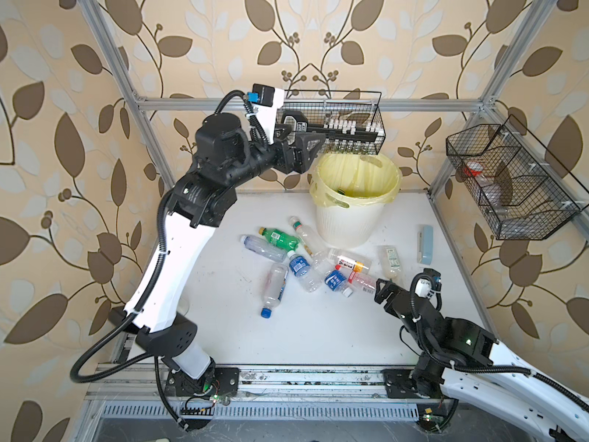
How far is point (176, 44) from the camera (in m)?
0.812
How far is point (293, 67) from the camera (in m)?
0.854
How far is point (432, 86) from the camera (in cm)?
89.7
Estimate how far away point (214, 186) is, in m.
0.413
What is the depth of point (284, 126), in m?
0.553
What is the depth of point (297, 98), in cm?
92.0
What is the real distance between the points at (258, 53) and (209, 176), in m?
0.588
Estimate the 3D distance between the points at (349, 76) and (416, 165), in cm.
49.9
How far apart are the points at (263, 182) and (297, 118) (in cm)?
45.7
